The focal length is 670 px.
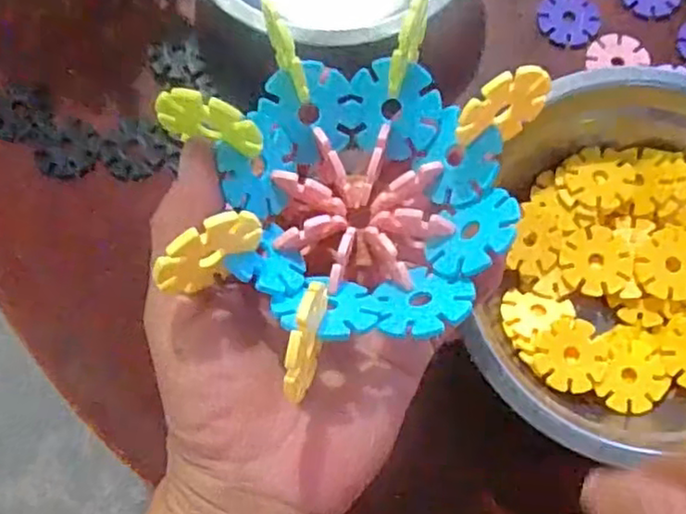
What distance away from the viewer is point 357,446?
0.20 metres

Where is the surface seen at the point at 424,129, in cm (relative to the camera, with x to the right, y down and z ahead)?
(2.7, -4.2, 22.3)

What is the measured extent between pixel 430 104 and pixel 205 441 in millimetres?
127

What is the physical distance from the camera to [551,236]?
11.88 inches

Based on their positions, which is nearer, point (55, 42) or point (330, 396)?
point (330, 396)

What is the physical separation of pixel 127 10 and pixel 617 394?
0.30 m

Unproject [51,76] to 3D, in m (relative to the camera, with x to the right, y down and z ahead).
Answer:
(-0.147, -0.091, 0.343)

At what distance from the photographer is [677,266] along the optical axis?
294mm

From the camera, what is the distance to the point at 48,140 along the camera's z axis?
0.34 meters

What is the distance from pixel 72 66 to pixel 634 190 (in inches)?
11.05

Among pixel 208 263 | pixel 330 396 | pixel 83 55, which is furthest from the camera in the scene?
pixel 83 55

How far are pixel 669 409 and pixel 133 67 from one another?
0.995 feet

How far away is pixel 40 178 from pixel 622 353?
0.28 m

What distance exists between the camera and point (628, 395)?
0.28 metres

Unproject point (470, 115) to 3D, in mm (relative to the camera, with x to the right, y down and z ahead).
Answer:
(38, -43, 201)

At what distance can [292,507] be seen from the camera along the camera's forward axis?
193 mm

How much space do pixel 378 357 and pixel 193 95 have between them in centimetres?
10.2

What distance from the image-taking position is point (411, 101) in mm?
220

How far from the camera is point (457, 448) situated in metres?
0.29

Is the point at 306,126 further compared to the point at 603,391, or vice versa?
the point at 603,391

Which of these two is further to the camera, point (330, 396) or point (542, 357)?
point (542, 357)

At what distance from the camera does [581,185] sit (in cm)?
30.6

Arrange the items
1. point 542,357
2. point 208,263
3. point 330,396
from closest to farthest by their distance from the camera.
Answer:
point 208,263, point 330,396, point 542,357
